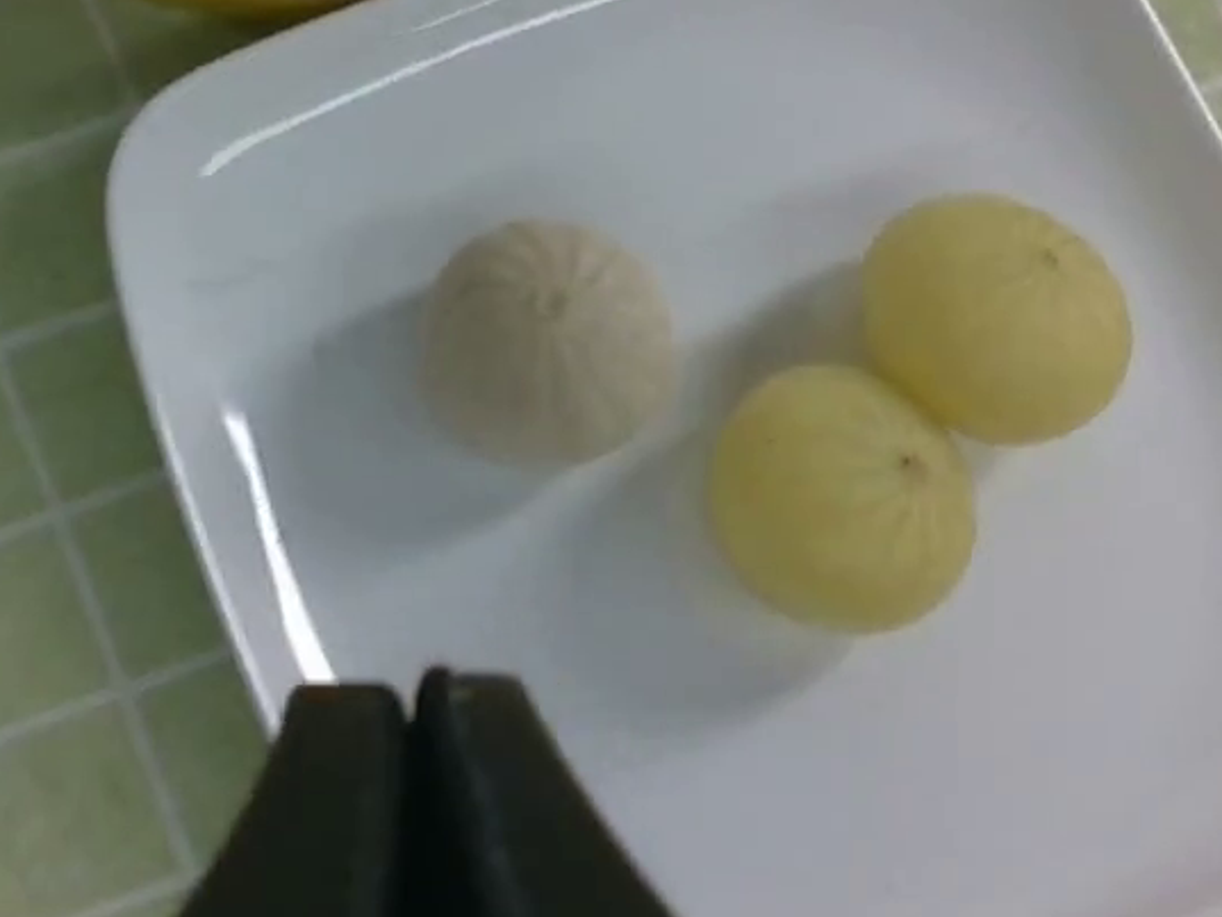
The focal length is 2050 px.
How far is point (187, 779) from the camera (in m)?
0.423
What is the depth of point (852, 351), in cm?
45.7
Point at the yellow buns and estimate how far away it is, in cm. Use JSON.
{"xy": [840, 499], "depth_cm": 40.6}
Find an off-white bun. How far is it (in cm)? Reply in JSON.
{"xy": [549, 340], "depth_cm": 40.9}
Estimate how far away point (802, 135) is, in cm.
47.3
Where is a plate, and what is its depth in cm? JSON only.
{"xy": [1214, 676], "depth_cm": 44.1}
